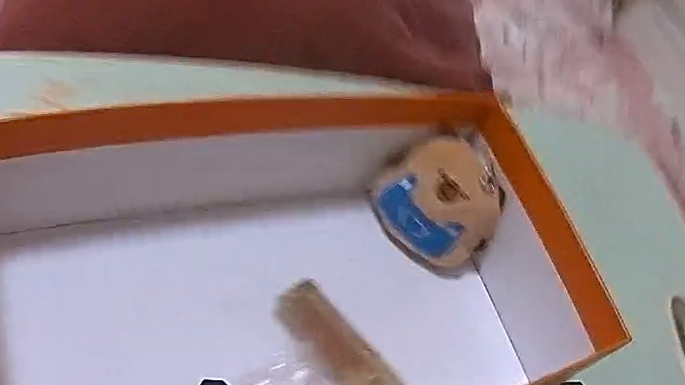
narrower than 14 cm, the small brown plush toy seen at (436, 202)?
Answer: yes
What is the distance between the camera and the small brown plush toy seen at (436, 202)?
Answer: about 25.9 cm
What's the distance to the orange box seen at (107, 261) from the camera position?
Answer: about 22.0 cm
